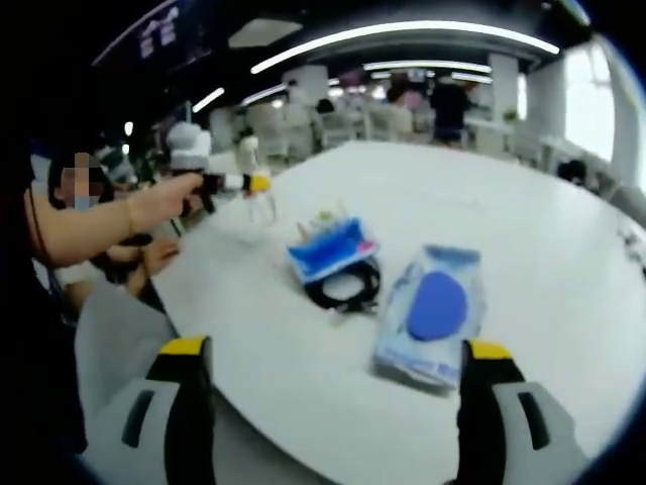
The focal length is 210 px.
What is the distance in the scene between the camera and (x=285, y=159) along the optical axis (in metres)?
2.951

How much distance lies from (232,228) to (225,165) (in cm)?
165.2

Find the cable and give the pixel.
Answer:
(342, 288)

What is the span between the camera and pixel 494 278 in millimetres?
267

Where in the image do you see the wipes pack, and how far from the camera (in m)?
(429, 308), 0.243 m

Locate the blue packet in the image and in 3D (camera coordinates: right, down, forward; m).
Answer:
(331, 248), at (0.000, 0.003, 0.342)

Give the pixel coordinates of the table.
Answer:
[525,212]

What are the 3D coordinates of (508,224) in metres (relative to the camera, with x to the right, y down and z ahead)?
(0.395, -0.048, 0.361)

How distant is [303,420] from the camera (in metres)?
0.169

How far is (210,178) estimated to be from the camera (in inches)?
10.80

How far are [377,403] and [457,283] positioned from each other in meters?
0.189

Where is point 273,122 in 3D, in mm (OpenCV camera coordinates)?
(-842, -1772, 2639)

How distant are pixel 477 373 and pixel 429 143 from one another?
281.4 cm

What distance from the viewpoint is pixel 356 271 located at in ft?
1.088

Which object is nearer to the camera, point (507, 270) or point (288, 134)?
point (507, 270)

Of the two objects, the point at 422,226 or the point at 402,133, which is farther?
the point at 402,133

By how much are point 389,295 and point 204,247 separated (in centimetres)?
44.4

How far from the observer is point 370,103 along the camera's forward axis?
9.641ft

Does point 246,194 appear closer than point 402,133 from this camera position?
Yes

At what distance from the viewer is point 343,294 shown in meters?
0.301

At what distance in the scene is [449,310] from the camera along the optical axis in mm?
232

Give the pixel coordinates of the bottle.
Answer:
(257, 202)
